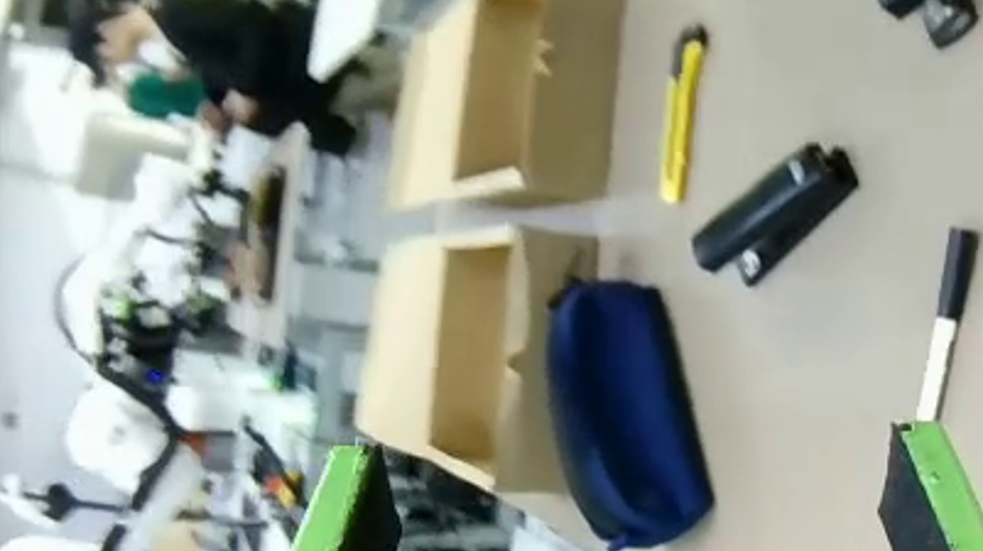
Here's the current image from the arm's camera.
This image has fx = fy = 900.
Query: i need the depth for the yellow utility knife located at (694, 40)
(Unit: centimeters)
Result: 71.7 cm.
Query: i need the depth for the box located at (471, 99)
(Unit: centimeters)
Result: 96.7 cm.
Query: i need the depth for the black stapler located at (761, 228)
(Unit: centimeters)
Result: 57.3 cm.
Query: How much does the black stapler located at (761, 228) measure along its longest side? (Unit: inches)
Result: 4.6 in.
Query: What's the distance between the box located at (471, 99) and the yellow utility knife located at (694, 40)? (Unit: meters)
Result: 0.329 m.
